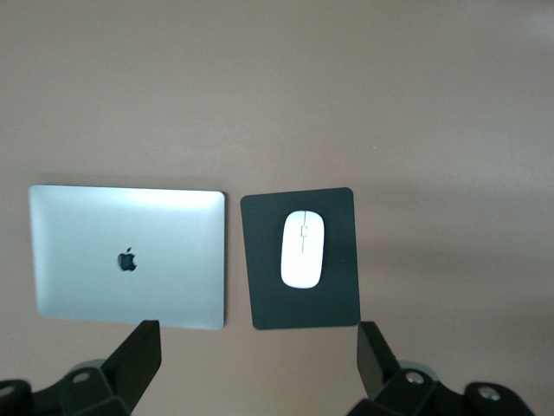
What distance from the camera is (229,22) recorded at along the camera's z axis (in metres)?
0.465

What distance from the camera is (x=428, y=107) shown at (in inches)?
18.13

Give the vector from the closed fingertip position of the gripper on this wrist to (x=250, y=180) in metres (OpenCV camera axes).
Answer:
(-0.032, -0.107, 0.325)

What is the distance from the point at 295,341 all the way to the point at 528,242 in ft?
1.204

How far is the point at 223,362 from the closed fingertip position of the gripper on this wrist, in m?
0.409

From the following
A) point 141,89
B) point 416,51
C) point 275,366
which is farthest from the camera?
point 275,366

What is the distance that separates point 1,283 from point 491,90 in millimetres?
792

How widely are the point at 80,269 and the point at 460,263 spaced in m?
0.572

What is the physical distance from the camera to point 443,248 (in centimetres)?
48.2

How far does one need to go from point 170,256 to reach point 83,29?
352mm

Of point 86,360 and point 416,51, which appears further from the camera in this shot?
point 86,360

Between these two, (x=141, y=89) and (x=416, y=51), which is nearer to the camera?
(x=416, y=51)

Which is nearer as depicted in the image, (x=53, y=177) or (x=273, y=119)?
(x=273, y=119)

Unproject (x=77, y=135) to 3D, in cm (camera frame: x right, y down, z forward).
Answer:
(-30.3, -11.4, 49.9)

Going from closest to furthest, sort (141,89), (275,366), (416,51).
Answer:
(416,51), (141,89), (275,366)

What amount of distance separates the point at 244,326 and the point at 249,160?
0.252 m

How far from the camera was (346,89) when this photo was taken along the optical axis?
46.5 centimetres

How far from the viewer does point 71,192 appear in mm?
503

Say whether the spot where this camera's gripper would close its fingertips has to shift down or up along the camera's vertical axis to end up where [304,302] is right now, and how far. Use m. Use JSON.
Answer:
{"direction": "down", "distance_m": 0.075}

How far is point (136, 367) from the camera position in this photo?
0.411ft

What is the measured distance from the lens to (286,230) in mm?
483

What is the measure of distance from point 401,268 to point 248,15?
420 mm

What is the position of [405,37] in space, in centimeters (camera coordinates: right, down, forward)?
(17.1, -23.6, 45.2)

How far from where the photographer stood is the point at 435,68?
45.4 centimetres

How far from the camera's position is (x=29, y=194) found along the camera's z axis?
1.665 feet

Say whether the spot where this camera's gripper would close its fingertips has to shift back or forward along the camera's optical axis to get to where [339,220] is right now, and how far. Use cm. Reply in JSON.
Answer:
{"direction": "forward", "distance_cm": 32.2}

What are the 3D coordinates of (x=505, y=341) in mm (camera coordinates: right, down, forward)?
(333, 192, 492)
